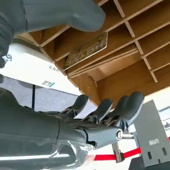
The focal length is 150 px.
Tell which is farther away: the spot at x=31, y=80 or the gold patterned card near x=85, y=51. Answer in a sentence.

Looking at the spot at x=31, y=80 and the gold patterned card near x=85, y=51, the one further back is the spot at x=31, y=80.

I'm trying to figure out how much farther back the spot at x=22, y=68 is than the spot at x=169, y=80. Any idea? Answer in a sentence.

The camera's distance to the spot at x=22, y=68 is greater than its distance to the spot at x=169, y=80 by 96 mm.

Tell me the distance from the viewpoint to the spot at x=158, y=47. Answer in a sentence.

The distance between the lens and the spot at x=158, y=47 is 171 mm.

